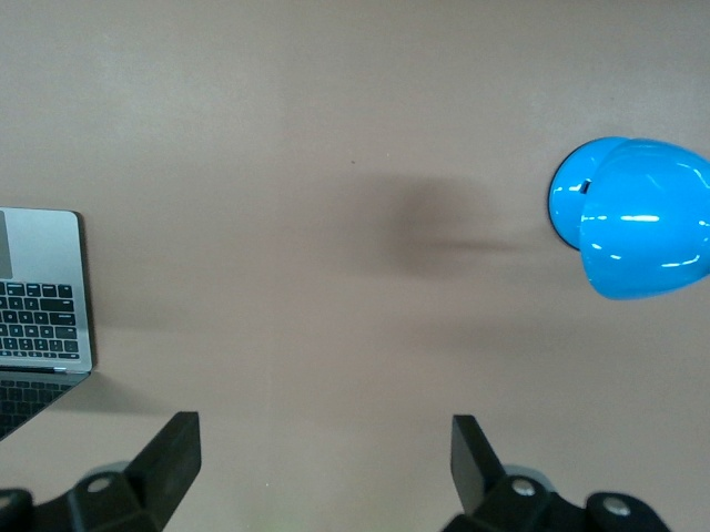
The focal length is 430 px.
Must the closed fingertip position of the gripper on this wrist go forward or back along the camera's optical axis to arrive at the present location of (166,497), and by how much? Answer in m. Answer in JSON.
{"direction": "back", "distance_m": 0.039}

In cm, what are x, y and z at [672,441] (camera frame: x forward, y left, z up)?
(60.8, -45.1, -24.9)

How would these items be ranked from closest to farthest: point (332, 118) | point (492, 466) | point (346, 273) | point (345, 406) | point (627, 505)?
point (627, 505), point (492, 466), point (332, 118), point (346, 273), point (345, 406)

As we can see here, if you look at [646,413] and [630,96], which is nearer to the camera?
[630,96]

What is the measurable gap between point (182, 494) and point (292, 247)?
1.349 ft

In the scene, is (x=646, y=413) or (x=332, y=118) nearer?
(x=332, y=118)

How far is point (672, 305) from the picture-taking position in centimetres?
56.1

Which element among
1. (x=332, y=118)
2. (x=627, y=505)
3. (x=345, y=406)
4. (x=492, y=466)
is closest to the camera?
(x=627, y=505)

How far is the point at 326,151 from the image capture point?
507 mm

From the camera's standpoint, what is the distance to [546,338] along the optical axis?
1.866 feet

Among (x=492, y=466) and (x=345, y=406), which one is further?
(x=345, y=406)

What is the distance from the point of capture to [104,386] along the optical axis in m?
0.570

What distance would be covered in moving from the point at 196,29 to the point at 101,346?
409 millimetres

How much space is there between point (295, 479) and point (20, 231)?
480 millimetres

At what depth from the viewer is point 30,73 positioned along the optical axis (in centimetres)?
48.0

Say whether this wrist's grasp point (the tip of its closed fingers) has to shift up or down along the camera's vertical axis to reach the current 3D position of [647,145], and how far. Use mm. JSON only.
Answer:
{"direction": "up", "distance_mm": 144}

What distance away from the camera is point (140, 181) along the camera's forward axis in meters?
0.510

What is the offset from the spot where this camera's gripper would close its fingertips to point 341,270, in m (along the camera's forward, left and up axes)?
(0.377, 0.010, 0.056)

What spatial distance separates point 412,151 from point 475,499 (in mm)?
440

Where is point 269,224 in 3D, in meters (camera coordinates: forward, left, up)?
(0.526, 0.109, 0.053)

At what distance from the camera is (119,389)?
0.571 m

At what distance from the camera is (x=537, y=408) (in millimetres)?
592

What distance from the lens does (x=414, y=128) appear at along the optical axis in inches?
19.79

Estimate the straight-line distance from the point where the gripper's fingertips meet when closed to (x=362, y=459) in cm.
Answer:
49.0

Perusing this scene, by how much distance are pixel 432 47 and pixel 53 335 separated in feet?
1.911

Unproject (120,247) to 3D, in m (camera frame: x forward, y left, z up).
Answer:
(0.528, 0.294, 0.025)

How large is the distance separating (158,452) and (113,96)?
0.497 metres
